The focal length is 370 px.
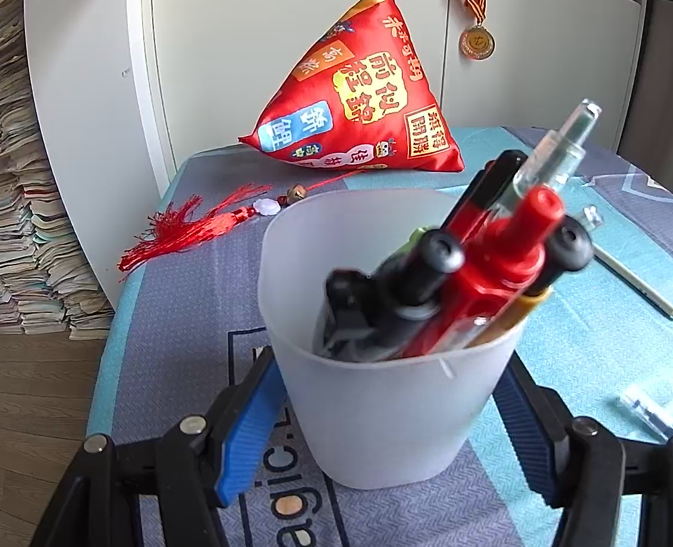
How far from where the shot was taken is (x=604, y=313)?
7.34 inches

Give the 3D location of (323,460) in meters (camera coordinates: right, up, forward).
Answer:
(-0.007, -0.067, 0.120)

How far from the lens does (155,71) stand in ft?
1.69

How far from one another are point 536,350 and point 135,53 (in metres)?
0.66

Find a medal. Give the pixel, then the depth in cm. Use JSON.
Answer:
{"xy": [477, 44], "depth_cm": 53.6}

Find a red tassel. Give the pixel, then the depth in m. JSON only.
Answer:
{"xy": [196, 228], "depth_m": 0.268}

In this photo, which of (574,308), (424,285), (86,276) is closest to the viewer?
(424,285)

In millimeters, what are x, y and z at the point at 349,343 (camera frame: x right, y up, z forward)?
(2, -13, 65)

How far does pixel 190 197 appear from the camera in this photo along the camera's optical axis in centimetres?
32.2

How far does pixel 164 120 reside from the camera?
58.0 cm

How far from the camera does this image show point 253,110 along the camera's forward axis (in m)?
0.60

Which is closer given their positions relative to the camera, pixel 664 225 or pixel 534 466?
pixel 534 466

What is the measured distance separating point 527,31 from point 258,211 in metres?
0.65

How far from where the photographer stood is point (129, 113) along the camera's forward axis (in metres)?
0.50

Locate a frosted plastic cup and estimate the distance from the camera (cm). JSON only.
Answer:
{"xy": [392, 406], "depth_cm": 7.6}

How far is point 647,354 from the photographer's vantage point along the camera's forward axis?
156mm

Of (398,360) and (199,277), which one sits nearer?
(398,360)

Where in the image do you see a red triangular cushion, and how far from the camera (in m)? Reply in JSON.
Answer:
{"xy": [368, 109], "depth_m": 0.271}

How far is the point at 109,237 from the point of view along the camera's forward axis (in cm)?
64.3

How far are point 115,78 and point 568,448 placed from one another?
2.230 feet

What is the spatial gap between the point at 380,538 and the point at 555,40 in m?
0.84
